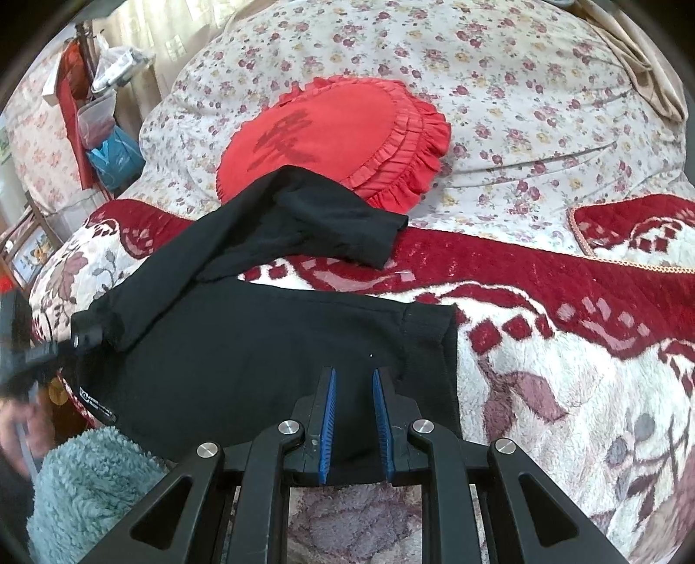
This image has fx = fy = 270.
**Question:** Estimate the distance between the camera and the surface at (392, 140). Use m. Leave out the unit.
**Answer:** 0.318

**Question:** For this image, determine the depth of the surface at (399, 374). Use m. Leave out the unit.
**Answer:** 0.171

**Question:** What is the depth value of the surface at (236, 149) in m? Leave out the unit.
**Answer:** 0.389

